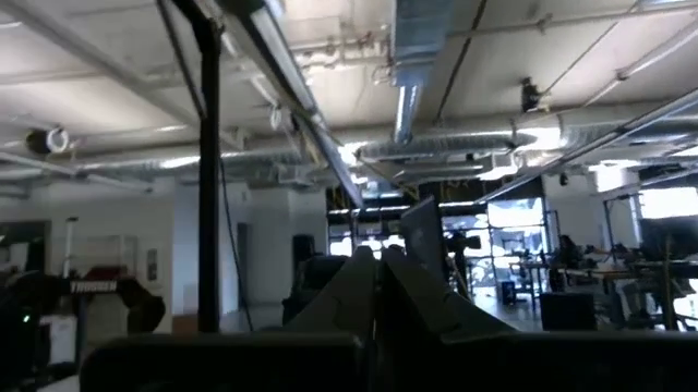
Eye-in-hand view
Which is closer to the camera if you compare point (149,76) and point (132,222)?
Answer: Point (149,76).
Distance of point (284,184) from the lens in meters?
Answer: 5.8 m.
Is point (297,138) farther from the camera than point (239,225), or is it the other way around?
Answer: Point (239,225).
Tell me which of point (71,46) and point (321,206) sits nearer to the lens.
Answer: Point (71,46).
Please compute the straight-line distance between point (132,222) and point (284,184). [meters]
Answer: 2.4 m.
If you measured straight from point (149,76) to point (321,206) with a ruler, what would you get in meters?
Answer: 3.1 m.
